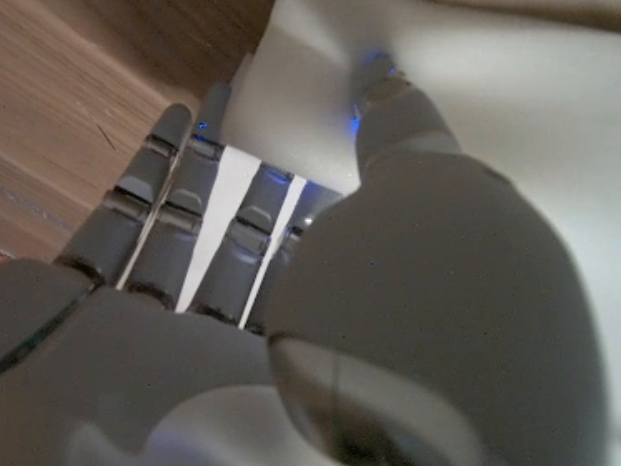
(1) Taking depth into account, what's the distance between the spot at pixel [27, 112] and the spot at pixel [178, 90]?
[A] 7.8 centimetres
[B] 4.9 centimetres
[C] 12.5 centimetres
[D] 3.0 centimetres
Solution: [C] 12.5 centimetres
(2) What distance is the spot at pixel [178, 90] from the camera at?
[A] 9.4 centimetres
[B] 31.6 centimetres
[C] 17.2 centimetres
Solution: [C] 17.2 centimetres
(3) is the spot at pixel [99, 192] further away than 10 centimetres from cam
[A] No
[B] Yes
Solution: [B] Yes
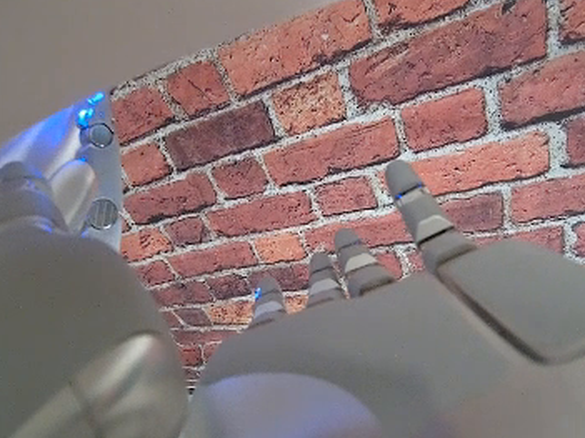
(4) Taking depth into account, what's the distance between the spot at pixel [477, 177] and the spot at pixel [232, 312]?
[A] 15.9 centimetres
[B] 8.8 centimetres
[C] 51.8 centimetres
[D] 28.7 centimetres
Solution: [C] 51.8 centimetres
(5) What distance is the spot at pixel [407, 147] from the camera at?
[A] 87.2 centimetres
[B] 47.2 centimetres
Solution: [B] 47.2 centimetres
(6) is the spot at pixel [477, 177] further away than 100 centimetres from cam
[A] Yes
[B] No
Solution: [B] No
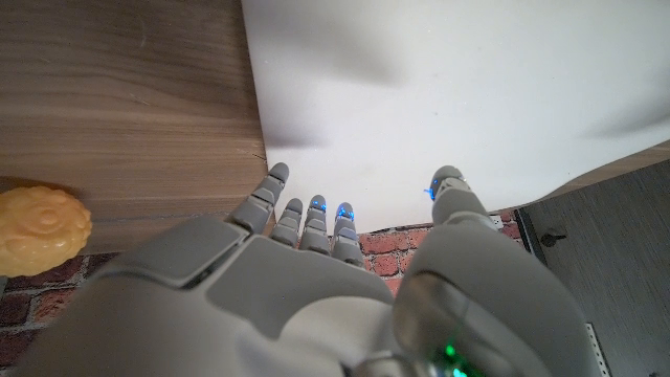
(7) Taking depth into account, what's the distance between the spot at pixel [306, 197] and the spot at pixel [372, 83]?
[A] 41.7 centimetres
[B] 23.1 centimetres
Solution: [B] 23.1 centimetres
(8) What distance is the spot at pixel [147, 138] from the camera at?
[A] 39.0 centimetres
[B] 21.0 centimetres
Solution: [B] 21.0 centimetres
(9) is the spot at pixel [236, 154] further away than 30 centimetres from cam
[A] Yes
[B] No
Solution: [B] No
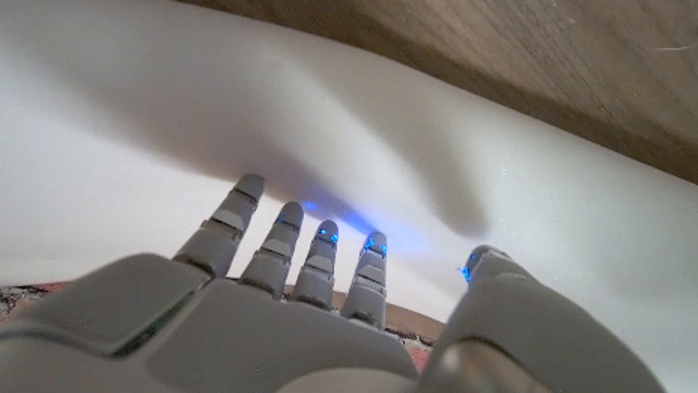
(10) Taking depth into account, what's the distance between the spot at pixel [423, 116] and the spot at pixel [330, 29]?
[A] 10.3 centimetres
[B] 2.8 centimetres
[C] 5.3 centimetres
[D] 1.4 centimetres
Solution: [C] 5.3 centimetres
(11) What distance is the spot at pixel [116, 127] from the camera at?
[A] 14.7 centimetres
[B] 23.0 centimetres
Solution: [A] 14.7 centimetres
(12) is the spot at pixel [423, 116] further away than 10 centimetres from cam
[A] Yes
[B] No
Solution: [A] Yes
